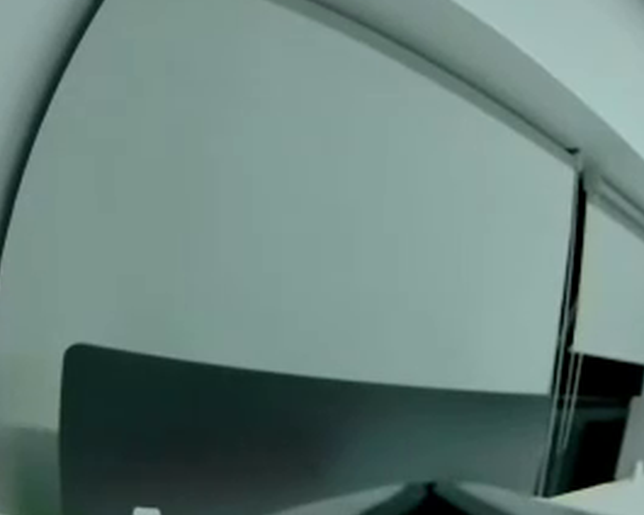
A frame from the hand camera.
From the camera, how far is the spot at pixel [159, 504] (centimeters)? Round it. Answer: around 42 centimeters
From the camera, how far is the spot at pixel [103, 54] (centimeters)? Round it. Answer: around 64 centimeters
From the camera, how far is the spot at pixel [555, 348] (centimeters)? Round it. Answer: around 92 centimeters
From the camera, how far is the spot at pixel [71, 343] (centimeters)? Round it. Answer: around 59 centimeters
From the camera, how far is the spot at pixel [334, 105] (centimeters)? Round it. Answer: around 77 centimeters
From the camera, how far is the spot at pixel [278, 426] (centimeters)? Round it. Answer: around 48 centimeters
